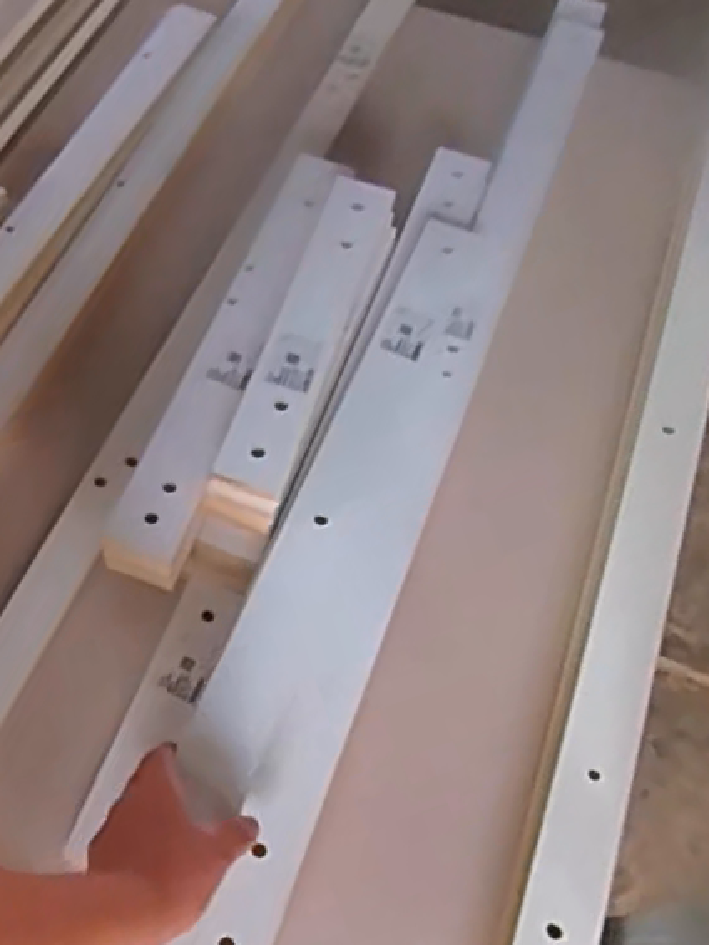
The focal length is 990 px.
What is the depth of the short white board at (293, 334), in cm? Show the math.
Opposite edges: (372, 183), (230, 520)
Physical size ≈ 32.2 cm
Size in pixels = √((372 − 230)² + (520 − 183)²) = 366 px
Distance = focal length × physical size ÷ size in pixels = 990 × 32.2 ÷ 366 = 87.1 cm
